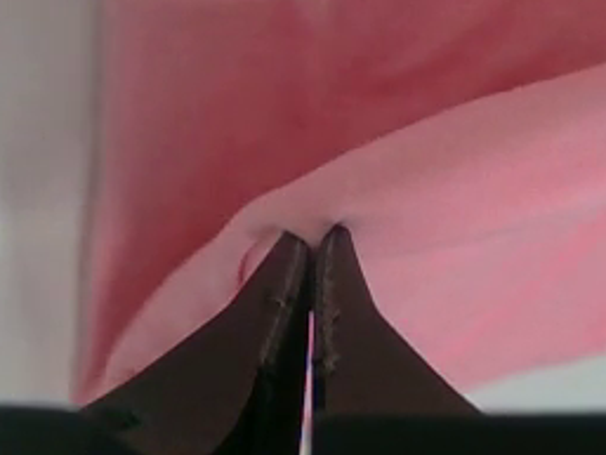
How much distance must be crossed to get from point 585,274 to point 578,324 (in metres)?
0.027

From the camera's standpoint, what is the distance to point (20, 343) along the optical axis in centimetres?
24.8

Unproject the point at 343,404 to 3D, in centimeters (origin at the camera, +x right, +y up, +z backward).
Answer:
(0.4, -1.5, -8.3)

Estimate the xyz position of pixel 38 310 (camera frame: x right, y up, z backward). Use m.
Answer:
(-0.068, -0.021, -0.246)

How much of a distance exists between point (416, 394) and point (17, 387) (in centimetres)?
19.4

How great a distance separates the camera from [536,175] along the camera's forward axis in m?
0.183

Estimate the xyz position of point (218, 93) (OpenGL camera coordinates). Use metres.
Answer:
(-0.022, 0.035, -0.238)

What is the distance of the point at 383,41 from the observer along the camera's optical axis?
0.260m

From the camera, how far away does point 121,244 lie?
0.805 feet

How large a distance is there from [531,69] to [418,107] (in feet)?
0.152

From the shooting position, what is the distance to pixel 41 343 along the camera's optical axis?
25.2cm

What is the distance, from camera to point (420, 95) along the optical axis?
275 millimetres

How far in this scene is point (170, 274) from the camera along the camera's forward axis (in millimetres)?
242

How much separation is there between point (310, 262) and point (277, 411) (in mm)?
51

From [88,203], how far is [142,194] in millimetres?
14

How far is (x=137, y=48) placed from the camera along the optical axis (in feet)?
0.724

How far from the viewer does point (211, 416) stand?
0.079m
